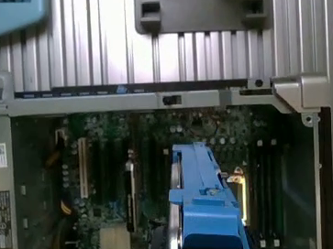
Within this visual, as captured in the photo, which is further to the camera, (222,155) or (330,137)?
(222,155)

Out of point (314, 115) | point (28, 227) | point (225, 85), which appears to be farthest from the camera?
point (225, 85)

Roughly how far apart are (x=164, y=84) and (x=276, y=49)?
180mm

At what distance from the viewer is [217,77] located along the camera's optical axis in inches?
21.50

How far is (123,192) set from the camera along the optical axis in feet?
1.776

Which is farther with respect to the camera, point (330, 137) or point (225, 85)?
point (225, 85)

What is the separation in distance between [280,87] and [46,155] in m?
0.311

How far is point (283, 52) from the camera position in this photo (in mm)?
544

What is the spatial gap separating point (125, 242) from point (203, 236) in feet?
1.533

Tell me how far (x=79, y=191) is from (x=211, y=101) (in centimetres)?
26.8

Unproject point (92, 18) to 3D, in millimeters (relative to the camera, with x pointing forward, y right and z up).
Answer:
(536, -112, 160)

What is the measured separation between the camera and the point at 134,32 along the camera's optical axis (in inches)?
21.21

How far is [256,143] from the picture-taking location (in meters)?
0.530

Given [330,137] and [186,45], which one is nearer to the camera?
[330,137]

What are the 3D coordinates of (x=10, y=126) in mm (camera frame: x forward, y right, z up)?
(385, -166, -2)

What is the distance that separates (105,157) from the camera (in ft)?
1.757

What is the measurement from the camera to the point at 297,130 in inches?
17.48

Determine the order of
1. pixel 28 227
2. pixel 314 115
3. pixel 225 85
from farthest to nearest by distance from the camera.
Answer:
pixel 225 85
pixel 28 227
pixel 314 115

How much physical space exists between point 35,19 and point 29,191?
0.235 m

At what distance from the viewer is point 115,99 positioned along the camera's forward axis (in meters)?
0.377

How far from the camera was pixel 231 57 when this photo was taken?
544mm

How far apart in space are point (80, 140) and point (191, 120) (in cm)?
16.3

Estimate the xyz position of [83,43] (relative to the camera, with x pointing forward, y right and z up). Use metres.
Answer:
(0.538, -0.124, 0.123)
